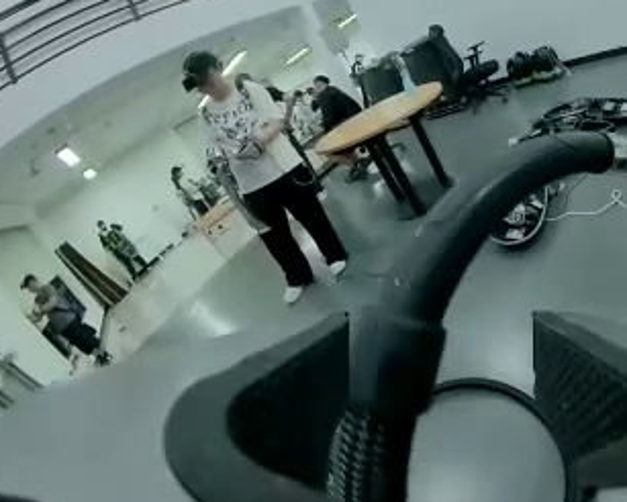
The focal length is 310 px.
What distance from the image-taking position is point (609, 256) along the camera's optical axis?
0.913m

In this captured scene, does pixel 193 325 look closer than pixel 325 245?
No

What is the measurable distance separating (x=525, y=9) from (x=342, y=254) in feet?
11.592

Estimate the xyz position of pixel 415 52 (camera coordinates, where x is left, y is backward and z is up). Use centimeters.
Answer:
(-112.8, -320.2, 248.4)

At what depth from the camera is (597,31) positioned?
6.084 feet

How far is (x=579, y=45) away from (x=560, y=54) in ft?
0.851

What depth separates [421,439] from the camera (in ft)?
3.472

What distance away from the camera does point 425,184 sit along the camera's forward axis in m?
2.420

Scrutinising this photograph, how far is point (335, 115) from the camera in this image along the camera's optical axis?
10.210 ft

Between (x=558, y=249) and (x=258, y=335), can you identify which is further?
(x=258, y=335)

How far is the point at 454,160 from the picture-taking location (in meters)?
2.448

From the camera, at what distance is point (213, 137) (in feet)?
6.066

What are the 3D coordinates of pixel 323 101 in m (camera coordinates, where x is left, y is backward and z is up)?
(-0.029, -3.116, 1.568)

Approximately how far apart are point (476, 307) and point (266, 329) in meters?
1.465

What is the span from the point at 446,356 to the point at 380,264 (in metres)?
0.878

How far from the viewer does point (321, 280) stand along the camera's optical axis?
2.323 metres

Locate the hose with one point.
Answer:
[464,239]

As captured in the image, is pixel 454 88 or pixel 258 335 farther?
pixel 454 88
